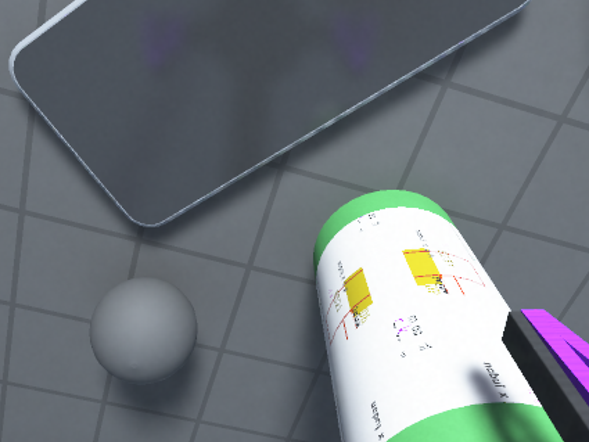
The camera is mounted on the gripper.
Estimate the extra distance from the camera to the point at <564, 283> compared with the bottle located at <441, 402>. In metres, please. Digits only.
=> 0.115
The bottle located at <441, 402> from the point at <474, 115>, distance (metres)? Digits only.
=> 0.114
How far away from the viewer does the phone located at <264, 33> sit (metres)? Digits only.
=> 0.175
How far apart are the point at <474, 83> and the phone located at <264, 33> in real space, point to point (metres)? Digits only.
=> 0.074
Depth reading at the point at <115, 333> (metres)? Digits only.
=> 0.191
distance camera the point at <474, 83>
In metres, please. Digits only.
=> 0.195
